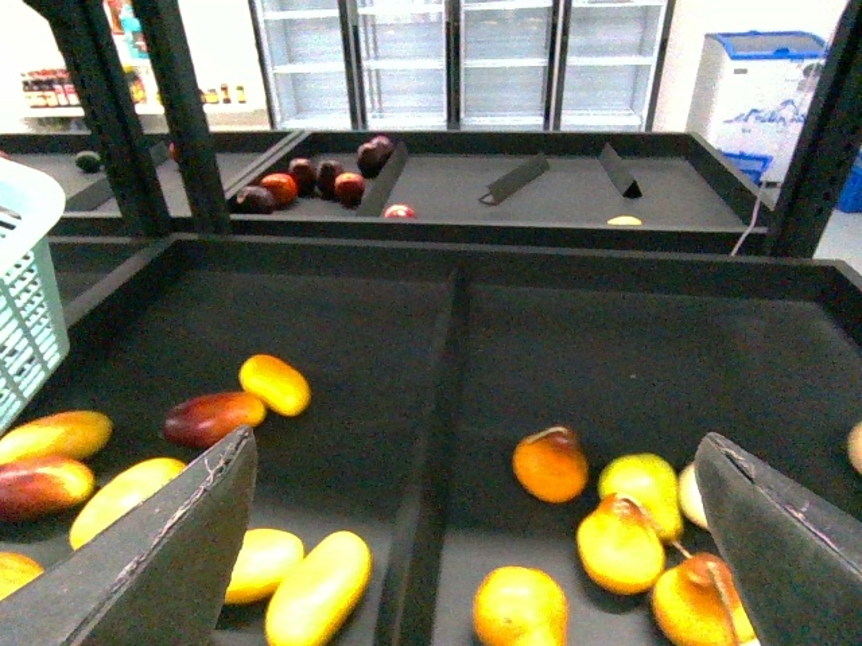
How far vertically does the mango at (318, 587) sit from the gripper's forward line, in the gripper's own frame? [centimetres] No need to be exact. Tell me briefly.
35 cm down in the wrist view.
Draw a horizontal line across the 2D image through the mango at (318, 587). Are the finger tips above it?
Yes.
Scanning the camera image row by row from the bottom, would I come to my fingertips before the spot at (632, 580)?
No.
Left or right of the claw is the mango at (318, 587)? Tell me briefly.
Left, I think.
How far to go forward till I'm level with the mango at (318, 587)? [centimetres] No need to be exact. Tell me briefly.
Still 21 cm.
